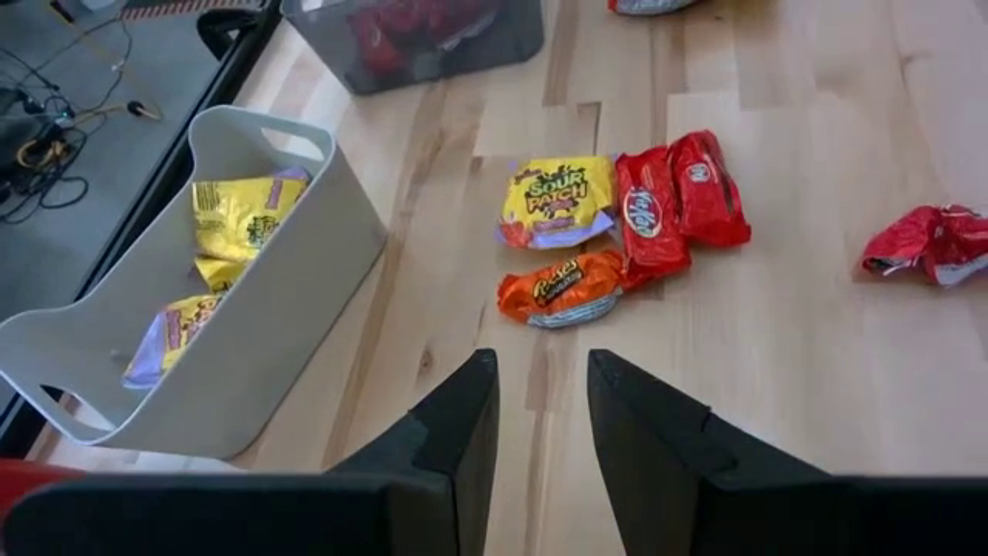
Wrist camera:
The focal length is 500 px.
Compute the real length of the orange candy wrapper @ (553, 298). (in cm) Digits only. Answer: 6.6
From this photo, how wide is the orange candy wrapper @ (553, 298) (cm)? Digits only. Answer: 3.4
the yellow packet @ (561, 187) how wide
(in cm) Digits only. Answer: 6.6
